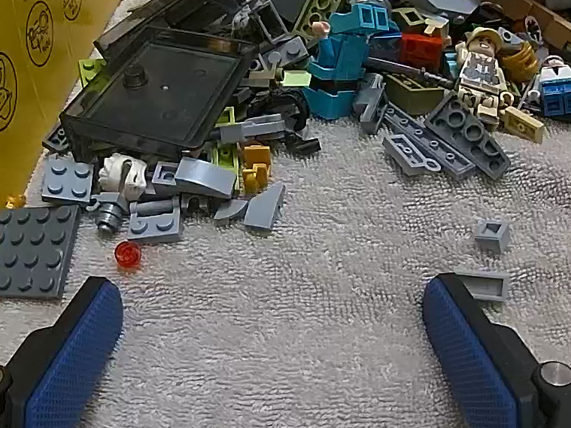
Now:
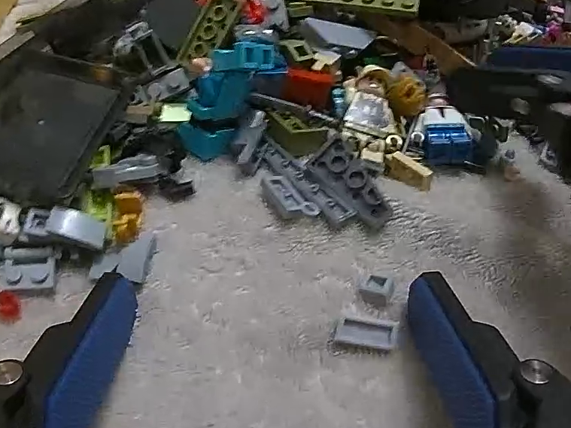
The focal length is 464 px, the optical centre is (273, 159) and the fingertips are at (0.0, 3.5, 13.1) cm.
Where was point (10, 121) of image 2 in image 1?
[133, 88]
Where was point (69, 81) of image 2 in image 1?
[190, 52]
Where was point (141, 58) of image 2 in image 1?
[259, 28]
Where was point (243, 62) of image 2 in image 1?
[361, 22]
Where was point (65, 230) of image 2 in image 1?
[195, 179]
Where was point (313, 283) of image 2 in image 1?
[436, 237]
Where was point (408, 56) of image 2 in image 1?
[510, 22]
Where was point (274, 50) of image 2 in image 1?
[387, 15]
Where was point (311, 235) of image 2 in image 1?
[432, 190]
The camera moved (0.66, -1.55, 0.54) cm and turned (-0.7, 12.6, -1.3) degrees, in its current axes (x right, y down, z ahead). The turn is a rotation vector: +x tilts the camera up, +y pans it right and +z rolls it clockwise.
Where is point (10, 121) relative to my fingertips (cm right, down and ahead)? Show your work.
Match in image 1: (133, 88)
Lens distortion: large, but it has little effect on this depth
With the camera's turn undone = (133, 88) rotated by (0.7, -12.6, 1.3) degrees = (13, 70)
Shift in y = 70 - 121 = -51 px
Pixels from centre = 70 - 159 = -89 px
Depth = (focal length * move down - pixels from centre * move ahead) / shift = (464 * (-1.55) - (-89) * 0.54) / (-51) = (-719.2 - (-48.06)) / (-51) = -671.14 / (-51) = 13.2 cm
Right of the camera ~ -8.5 cm
Down from the camera ~ -1.2 cm
From the fingertips = (right, down, depth) - fingertips = (-8.5, -1.2, 13.2) - (0.0, 3.5, 13.1) = (-8.5, -4.7, 0.1) cm
Is that point where the fingertips would close? no
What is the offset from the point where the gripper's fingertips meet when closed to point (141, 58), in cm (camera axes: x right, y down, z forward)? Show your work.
Match in image 1: (259, 28)
Lens distortion: small
With the camera's turn undone = (259, 28) rotated by (0.7, -12.6, 1.3) degrees = (157, 16)
Shift in y = 16 - 58 = -42 px
Pixels from centre = 16 - 159 = -143 px
Depth = (focal length * move down - pixels from centre * move ahead) / shift = (464 * (-1.55) - (-143) * 0.54) / (-42) = (-719.2 - (-77.22)) / (-42) = -641.98 / (-42) = 15.3 cm
Right of the camera ~ -4.6 cm
Down from the camera ~ -3.5 cm
From the fingertips = (right, down, depth) - fingertips = (-4.6, -3.5, 15.3) - (0.0, 3.5, 13.1) = (-4.6, -7.0, 2.2) cm
Is that point where the fingertips would close? no
